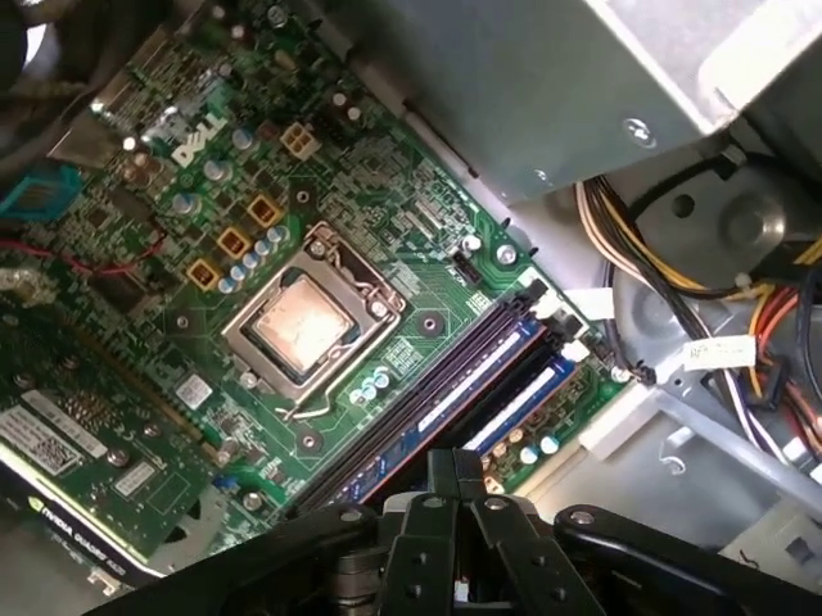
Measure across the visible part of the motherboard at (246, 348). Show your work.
True size ≈ 17.4 cm
Endpoints: (83, 509), (438, 162)
Size in the image = √((438 - 83)² + (509 - 162)²) = 496 px
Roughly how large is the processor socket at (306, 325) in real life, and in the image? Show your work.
True size ≈ 6.7 cm
Endpoints: (258, 375), (367, 263)
Size in the image = √((367 - 258)² + (375 - 263)²) = 156 px
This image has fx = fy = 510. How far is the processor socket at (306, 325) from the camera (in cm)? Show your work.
Distance from the camera = focal length × true size / size in the image = 510 × 6.7 / 156 = 21.9 cm
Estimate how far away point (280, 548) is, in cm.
9.5
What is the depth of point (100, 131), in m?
0.203
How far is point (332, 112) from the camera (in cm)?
20.4
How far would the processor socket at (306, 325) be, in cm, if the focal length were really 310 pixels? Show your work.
Distance from the camera = focal length × true size / size in the image = 310 × 6.7 / 156 = 13.3 cm
